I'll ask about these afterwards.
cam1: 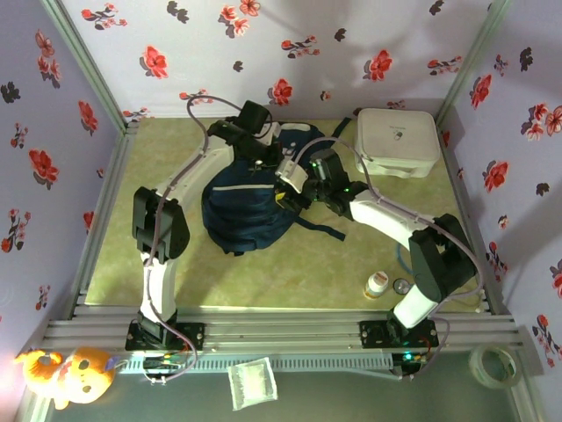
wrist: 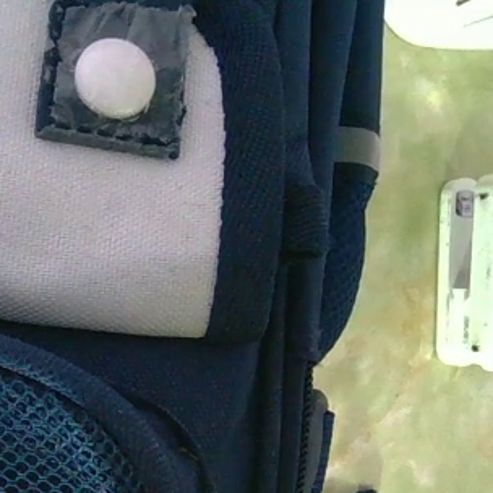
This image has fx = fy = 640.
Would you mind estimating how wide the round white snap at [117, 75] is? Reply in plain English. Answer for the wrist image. Around 12 millimeters across.
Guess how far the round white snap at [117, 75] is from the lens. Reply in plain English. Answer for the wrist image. It's roughly 93 millimeters from the lens.
